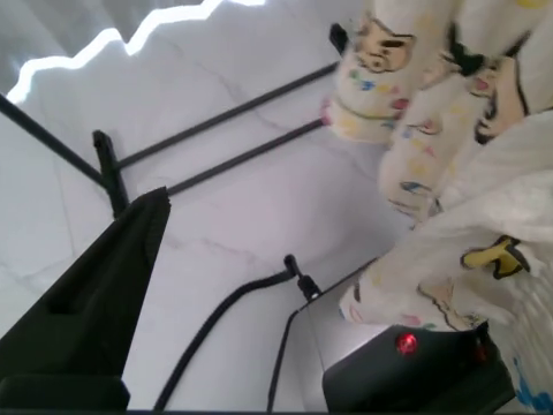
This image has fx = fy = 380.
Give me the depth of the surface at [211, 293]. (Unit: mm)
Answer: ~860 mm
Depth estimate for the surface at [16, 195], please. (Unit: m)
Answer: ~1.021 m
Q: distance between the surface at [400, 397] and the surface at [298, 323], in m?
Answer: ~0.168 m
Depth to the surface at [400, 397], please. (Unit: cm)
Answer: ~49.3 cm
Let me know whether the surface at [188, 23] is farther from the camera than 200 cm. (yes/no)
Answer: no
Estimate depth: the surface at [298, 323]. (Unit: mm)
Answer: ~554 mm
